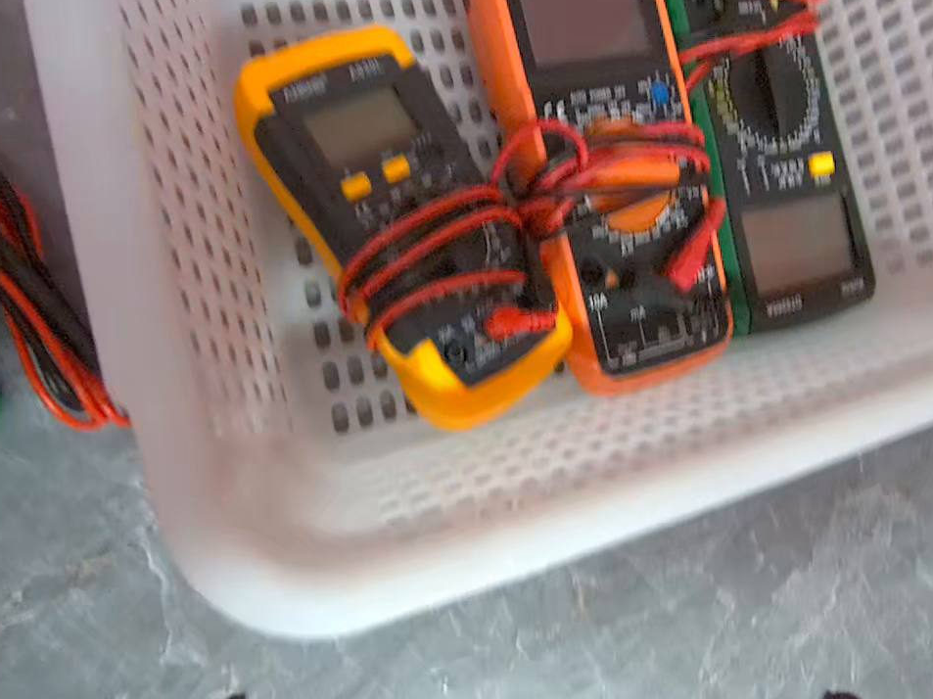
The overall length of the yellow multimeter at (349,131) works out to 5.6 inches.
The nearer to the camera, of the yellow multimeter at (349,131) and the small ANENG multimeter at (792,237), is the yellow multimeter.
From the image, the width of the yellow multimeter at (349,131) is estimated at 2.6 inches.
